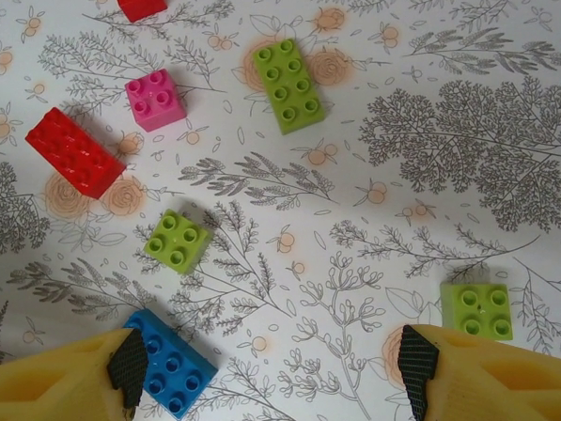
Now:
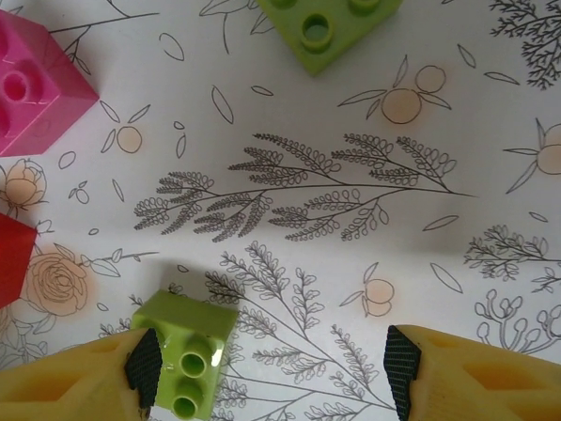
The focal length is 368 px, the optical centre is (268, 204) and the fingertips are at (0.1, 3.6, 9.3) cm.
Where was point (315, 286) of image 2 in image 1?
[257, 229]
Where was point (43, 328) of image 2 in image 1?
[103, 219]
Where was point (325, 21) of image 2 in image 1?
[292, 112]
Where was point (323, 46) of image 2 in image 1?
[290, 121]
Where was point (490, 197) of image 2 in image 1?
[346, 206]
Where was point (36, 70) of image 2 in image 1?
[171, 95]
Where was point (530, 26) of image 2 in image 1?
[372, 141]
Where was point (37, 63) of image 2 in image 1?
[172, 92]
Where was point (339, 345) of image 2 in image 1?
[260, 264]
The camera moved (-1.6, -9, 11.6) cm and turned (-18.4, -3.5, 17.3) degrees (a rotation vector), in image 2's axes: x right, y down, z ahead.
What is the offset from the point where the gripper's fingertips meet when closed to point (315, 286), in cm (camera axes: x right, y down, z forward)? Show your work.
Match in image 1: (257, 229)
Lens distortion: small
Without the rotation = (257, 229) rotated by (18.4, 3.5, -17.3) degrees = (269, 109)
Disparity in y = 109 − 286 = -177 px
Pixels from centre = 109 − 204 = -95 px
Depth = (focal length × move down − pixels from centre × move ahead) / disparity = (368 × (-9) − (-95) × 11.6) / (-177) = (-3312 − (-1102)) / (-177) = -2210 / (-177) = 12.5 cm
Right of the camera = (x − centre x) × depth / focal length = (315 − 268) × 12.5 / 368 = 1.6 cm
Down from the camera = (y − centre y) × depth / focal length = (286 − 204) × 12.5 / 368 = 2.8 cm
From the fingertips = (right, down, depth) − fingertips = (1.6, 2.8, 12.5) − (0.1, 3.6, 9.3) = (1.5, -0.8, 3.2) cm
Between the fingers? no
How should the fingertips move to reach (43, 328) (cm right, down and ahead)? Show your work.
Match in image 1: (103, 219)
Lens distortion: small
Without the rotation = (103, 219) rotated by (18.4, 3.5, -17.3) degrees = (121, 147)
Disparity in y = 147 − 328 = -181 px
Pixels from centre = 147 − 204 = -57 px
Depth = (focal length × move down − pixels from centre × move ahead) / disparity = (368 × (-9) − (-57) × 11.6) / (-181) = (-3312 − (-661.2)) / (-181) = -2650.8 / (-181) = 14.6 cm
Right of the camera ≈ -9.1 cm
Down from the camera ≈ 5.0 cm
From the fingertips = (right, down, depth) − fingertips = (-9.1, 5.0, 14.6) − (0.1, 3.6, 9.3) = (-9.2, 1.4, 5.3) cm
Between the fingers? no
